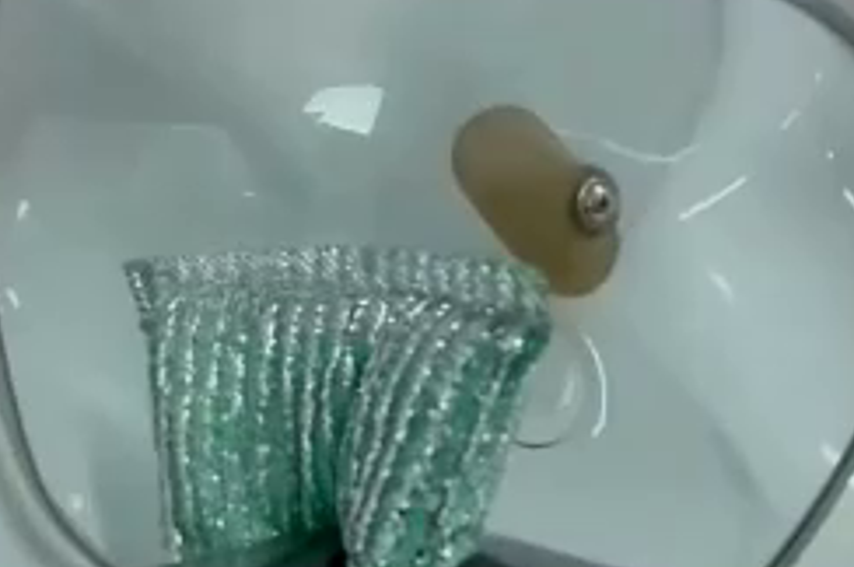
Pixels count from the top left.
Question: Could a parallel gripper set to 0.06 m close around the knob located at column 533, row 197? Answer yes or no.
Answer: yes

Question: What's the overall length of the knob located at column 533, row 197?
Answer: 0.067 m

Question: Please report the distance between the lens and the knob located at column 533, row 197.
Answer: 0.154 m

